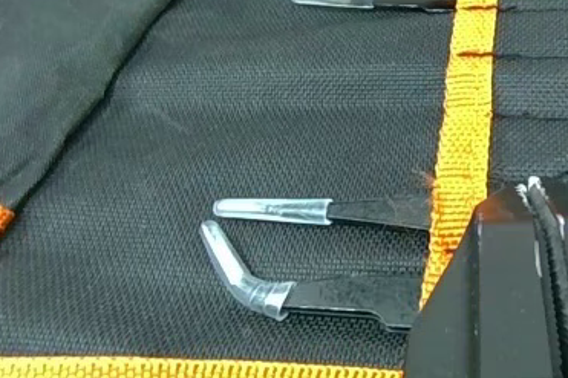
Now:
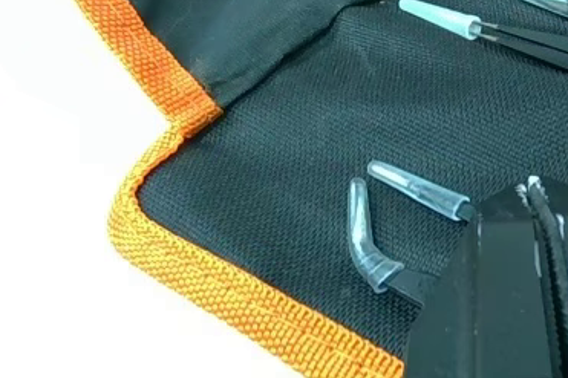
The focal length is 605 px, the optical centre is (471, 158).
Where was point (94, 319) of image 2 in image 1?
out of view
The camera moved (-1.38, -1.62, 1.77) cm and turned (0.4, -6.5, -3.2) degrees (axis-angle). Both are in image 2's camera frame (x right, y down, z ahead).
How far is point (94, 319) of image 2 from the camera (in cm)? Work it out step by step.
Same point in image 1: out of view, so can't triangulate
Depth by eye ≈ 10.8 cm
